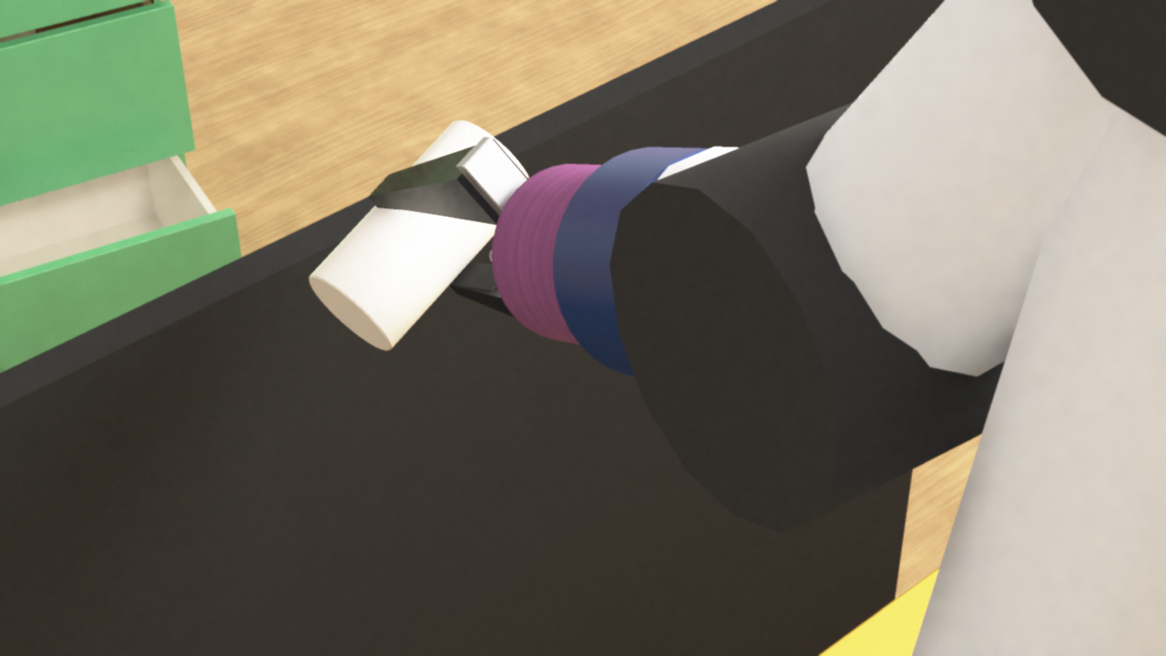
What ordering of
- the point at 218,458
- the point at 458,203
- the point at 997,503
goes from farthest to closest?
the point at 218,458
the point at 458,203
the point at 997,503

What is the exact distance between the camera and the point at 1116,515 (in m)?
0.422

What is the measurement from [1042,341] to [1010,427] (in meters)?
0.029

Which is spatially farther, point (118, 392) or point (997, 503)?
point (118, 392)

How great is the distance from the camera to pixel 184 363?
0.888 metres

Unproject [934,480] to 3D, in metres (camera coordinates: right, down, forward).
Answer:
(0.356, 0.155, 2.028)

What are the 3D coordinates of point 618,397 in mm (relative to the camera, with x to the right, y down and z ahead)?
(20, 39, 1131)

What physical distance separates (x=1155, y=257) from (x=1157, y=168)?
1.9cm

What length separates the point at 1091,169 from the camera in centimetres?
38.9

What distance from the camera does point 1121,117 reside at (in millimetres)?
373

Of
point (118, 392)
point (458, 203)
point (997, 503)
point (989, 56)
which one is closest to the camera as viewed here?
point (989, 56)

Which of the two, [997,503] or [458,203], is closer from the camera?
[997,503]

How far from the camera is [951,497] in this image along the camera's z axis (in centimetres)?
200.9

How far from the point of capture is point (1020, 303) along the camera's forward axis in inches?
17.42

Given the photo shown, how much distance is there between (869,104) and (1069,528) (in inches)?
4.11

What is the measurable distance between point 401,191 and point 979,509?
309mm

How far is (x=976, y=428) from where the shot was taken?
50.4cm

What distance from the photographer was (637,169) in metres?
0.584

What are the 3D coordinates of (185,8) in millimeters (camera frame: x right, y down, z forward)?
(-551, -443, 2771)

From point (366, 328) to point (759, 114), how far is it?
400 mm

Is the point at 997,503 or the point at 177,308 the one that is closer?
the point at 997,503

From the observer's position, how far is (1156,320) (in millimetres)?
386
